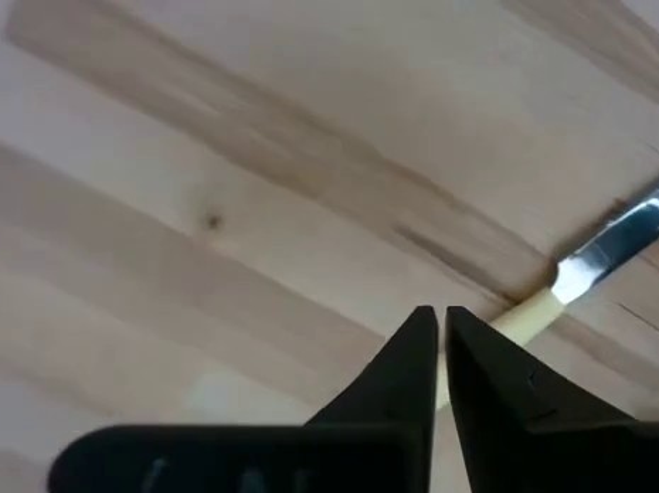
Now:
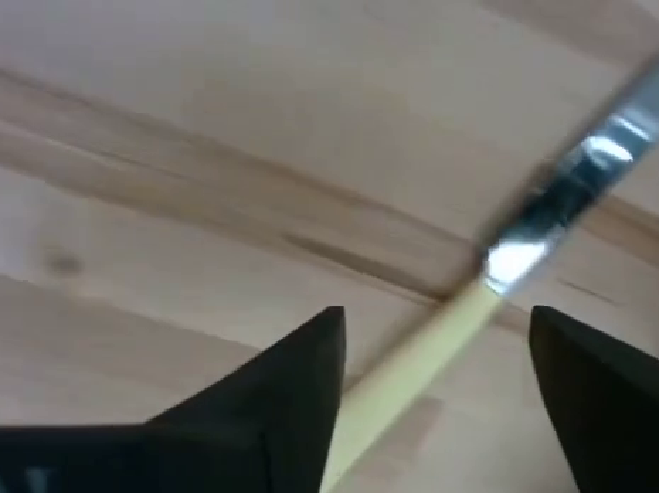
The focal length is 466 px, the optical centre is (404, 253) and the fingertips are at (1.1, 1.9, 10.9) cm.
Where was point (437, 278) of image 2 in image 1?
[513, 284]
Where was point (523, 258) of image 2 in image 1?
[587, 278]
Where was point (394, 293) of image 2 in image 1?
[476, 291]
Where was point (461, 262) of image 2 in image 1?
[536, 273]
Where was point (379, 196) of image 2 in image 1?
[477, 204]
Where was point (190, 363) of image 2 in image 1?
[303, 329]
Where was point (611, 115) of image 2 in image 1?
out of view
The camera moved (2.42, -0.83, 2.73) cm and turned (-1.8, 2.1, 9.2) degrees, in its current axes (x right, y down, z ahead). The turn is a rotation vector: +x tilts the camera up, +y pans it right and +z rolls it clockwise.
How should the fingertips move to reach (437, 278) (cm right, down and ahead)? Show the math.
Same point in image 1: (513, 284)
Lens distortion: small
Without the rotation = (513, 284) rotated by (1.8, -2.1, -9.2) degrees = (497, 253)
Disparity in x = 497 − 437 = 60 px
Pixels from centre = 497 − 404 = 93 px
Depth = (focal length × move right − pixels from centre × move ahead) / disparity = (466 × 2.42 − 93 × 2.73) / 60 = (1127.72 − 253.89) / 60 = 873.83 / 60 = 14.6 cm
Right of the camera = (x − centre x) × depth / focal length = (437 − 404) × 14.6 / 466 = 1.0 cm
Down from the camera = (y − centre y) × depth / focal length = (278 − 253) × 14.6 / 466 = 0.8 cm
Offset = (right, down, depth) − fingertips = (1.0, 0.8, 14.6) − (1.1, 1.9, 10.9) = (-0.1, -1.1, 3.7) cm
Between the fingers? no
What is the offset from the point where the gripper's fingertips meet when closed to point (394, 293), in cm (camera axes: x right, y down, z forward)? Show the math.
Same point in image 1: (476, 291)
Lens distortion: small
Without the rotation = (476, 291) rotated by (1.8, -2.1, -9.2) degrees = (463, 266)
Disparity in x = 463 − 394 = 69 px
Pixels from centre = 463 − 404 = 59 px
Depth = (focal length × move right − pixels from centre × move ahead) / disparity = (466 × 2.42 − 59 × 2.73) / 69 = (1127.72 − 161.07) / 69 = 966.65 / 69 = 14.0 cm
Right of the camera = (x − centre x) × depth / focal length = (394 − 404) × 14.0 / 466 = -0.3 cm
Down from the camera = (y − centre y) × depth / focal length = (293 − 253) × 14.0 / 466 = 1.2 cm
Offset = (right, down, depth) − fingertips = (-0.3, 1.2, 14.0) − (1.1, 1.9, 10.9) = (-1.4, -0.7, 3.1) cm
Between the fingers? no
